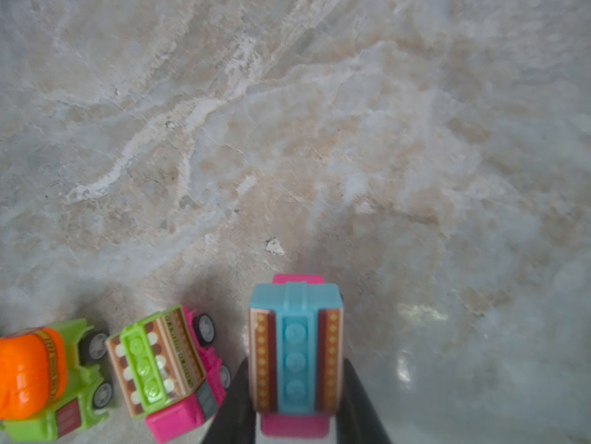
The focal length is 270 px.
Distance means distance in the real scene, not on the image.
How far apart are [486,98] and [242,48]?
0.11 m

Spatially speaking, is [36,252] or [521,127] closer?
[521,127]

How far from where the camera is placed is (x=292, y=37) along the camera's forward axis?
0.400 feet

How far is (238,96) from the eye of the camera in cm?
12.6

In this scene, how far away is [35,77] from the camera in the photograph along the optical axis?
0.469 ft

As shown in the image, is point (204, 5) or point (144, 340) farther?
point (204, 5)

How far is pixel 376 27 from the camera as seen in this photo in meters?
0.12

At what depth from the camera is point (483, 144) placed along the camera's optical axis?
0.363ft

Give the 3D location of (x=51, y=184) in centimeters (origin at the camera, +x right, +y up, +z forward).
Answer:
(-12.7, 1.8, 14.2)

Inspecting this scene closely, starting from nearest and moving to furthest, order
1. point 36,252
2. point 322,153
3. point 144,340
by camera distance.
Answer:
point 144,340, point 322,153, point 36,252

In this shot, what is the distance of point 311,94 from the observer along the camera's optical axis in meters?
0.12

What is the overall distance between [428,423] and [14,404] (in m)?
0.16

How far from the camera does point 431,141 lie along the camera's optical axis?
0.11 meters

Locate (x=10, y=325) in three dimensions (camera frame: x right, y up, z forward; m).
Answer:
(-0.154, -0.053, 0.148)

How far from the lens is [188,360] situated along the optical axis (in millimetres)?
105

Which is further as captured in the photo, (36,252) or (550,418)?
(36,252)

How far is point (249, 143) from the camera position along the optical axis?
126 millimetres

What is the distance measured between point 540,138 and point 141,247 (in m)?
0.18

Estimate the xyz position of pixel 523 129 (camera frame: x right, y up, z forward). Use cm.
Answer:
(9.1, 3.4, 10.8)

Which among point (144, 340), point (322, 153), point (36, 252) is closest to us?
point (144, 340)

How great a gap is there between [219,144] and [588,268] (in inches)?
6.26

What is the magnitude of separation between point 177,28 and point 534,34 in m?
0.15

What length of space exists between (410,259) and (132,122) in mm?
144
